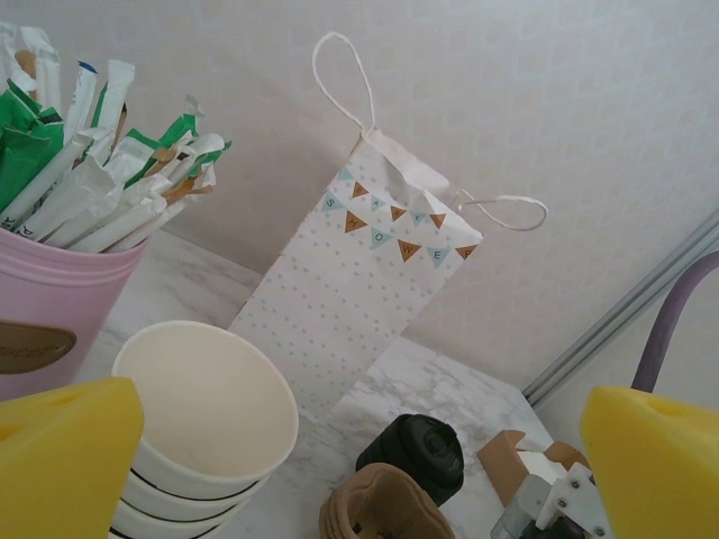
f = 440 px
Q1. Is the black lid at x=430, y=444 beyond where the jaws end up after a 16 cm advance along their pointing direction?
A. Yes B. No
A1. A

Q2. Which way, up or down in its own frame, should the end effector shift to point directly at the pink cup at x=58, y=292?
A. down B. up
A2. A

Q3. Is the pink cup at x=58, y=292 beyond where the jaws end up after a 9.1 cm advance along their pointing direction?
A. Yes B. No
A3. A

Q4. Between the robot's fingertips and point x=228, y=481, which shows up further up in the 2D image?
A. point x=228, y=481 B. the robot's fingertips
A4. B

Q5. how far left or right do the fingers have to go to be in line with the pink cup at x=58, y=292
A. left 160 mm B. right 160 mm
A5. A

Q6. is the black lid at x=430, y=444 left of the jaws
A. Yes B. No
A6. B

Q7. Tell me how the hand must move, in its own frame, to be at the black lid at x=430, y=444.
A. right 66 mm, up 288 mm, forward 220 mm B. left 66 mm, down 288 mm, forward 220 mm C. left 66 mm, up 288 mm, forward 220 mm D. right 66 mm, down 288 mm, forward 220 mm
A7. D

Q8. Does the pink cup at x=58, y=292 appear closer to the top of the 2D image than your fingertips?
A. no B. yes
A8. B

